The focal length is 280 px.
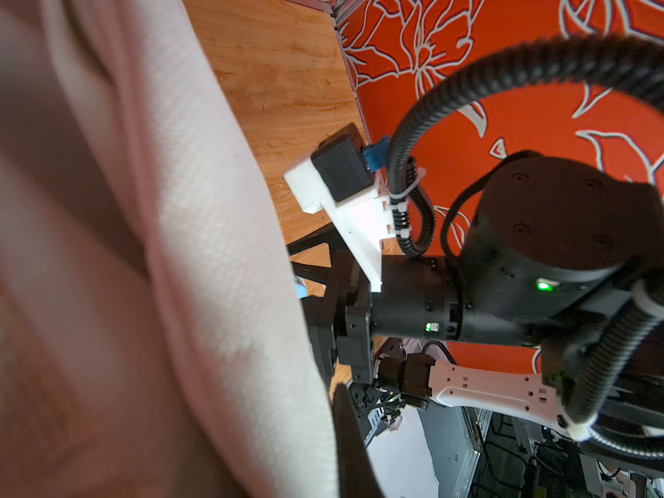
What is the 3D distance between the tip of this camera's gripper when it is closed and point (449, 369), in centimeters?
49.3

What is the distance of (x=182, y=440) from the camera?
2.87 inches

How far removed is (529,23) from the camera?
0.505 metres

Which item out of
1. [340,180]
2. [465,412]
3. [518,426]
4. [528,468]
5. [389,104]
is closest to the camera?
[528,468]

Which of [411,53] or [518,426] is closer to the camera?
[411,53]

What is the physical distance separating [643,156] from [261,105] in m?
0.660

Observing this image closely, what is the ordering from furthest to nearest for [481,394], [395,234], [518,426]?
[518,426] > [481,394] > [395,234]

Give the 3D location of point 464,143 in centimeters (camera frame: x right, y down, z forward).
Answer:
(30.4, -22.8, 64.5)

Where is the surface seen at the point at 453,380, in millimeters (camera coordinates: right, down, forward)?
(211, 213, 498)

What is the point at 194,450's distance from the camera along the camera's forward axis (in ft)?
0.236

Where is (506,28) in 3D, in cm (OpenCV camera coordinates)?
(33.2, -39.3, 52.7)

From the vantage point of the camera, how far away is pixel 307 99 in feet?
1.846

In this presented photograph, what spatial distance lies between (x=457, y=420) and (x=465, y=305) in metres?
0.845

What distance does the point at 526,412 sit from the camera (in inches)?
16.19

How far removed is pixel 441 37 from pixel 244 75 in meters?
0.434

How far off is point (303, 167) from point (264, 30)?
500 mm

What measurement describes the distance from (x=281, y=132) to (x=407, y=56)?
1.240ft

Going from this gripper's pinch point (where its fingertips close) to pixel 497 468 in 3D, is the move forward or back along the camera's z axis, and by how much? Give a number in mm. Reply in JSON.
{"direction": "back", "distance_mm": 26}

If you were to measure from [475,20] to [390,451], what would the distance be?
0.859 m

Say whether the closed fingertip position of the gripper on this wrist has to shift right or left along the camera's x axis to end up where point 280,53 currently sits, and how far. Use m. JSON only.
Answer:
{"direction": "left", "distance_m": 0.097}

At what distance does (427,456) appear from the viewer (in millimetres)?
727

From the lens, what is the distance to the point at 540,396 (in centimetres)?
40.8

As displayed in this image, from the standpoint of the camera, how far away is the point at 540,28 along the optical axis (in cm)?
49.9

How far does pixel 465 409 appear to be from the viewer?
3.40 inches

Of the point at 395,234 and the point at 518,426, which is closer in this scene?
the point at 395,234

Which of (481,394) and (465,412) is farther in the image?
(481,394)

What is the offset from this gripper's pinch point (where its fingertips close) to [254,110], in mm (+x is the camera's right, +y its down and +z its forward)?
(-131, -271, 371)
